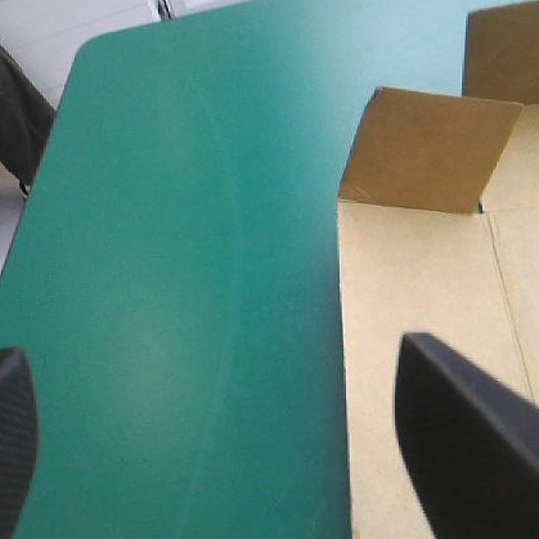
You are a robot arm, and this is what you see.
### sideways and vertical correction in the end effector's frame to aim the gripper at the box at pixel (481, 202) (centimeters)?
Go 18.5 cm to the right and 6.9 cm down.

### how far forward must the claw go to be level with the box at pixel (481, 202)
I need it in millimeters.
300 mm from the fingertips.

